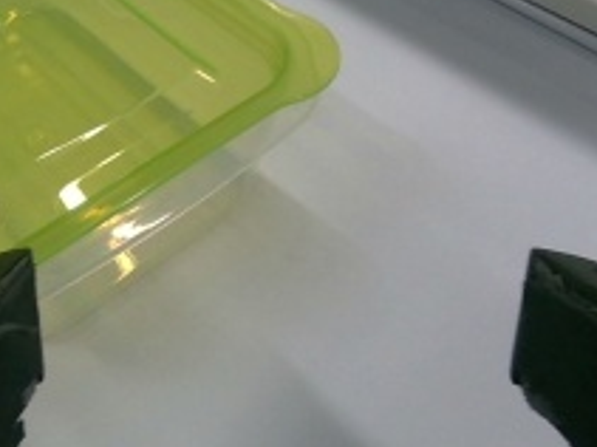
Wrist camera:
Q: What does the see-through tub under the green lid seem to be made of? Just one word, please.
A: Plastic
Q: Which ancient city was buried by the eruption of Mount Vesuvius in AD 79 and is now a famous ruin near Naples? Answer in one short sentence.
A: It was Pompeii.
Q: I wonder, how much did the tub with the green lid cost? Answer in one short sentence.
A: I can't tell its price from the photo.
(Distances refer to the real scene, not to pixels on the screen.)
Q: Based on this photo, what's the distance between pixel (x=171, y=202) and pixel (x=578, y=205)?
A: 12.1 cm
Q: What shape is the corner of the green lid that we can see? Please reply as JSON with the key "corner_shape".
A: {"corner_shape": "rounded"}
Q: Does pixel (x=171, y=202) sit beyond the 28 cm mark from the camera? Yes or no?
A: no
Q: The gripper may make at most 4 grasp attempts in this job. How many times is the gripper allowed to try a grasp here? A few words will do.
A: At most 4 attempts
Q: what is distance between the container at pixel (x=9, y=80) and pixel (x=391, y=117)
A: 13.1 cm
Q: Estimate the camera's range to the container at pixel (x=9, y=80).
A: 20.5 cm
